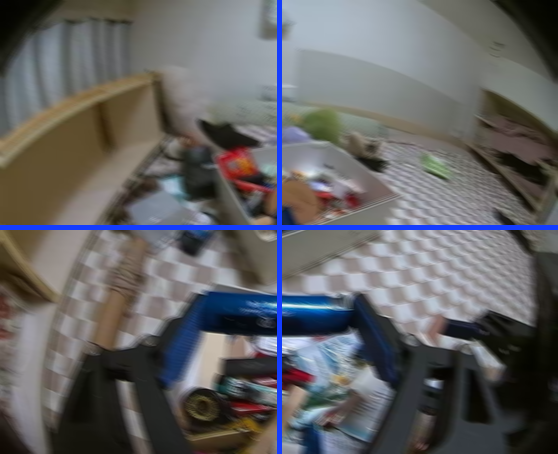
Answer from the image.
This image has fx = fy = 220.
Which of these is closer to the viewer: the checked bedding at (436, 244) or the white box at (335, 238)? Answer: white box
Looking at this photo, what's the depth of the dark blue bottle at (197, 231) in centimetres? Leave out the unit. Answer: 35.5
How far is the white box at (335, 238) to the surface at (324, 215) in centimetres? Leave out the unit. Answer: 6.0
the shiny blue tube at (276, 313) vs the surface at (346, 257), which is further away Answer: surface at (346, 257)
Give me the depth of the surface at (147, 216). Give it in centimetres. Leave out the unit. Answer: 33.0
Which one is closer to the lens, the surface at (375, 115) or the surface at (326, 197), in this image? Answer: surface at (326, 197)
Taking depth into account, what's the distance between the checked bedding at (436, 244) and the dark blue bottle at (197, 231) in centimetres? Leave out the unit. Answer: 54.2
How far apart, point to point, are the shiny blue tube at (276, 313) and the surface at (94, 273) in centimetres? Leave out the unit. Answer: 39.4
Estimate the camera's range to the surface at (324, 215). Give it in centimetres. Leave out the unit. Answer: 39.8
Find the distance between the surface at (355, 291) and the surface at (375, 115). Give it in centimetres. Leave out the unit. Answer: 107.2
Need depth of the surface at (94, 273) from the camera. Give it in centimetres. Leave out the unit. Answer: 29.3
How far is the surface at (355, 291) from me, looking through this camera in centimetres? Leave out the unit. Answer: 35.2
